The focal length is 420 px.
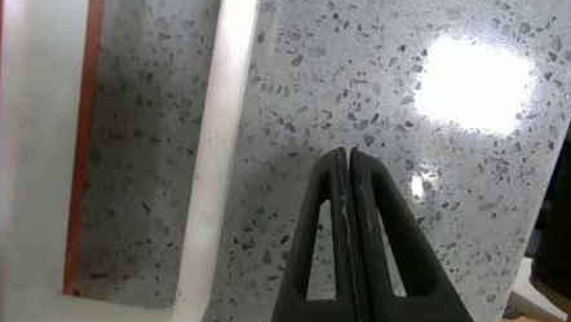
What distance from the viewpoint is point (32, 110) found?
10.5cm

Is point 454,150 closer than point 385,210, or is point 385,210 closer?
point 385,210

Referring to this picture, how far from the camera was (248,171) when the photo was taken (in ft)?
0.495

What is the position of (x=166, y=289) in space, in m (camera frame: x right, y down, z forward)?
(-0.045, 0.049, 0.159)

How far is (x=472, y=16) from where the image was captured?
0.140 metres

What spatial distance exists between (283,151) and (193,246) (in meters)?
0.047

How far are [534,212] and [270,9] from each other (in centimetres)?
12.0

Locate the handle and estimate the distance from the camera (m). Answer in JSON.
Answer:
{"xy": [217, 146], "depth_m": 0.117}

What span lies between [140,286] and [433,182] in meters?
0.116

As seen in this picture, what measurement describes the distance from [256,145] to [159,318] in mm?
65

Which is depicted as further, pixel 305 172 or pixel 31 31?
pixel 305 172

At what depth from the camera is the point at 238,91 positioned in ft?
0.383

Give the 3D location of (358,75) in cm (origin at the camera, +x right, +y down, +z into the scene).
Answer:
(2.5, -2.9, 14.4)

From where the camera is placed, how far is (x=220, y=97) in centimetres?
11.6

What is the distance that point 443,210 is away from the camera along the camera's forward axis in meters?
0.149

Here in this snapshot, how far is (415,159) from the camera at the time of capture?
14.7cm

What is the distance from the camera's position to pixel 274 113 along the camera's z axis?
148mm

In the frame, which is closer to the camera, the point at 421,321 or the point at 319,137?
the point at 421,321
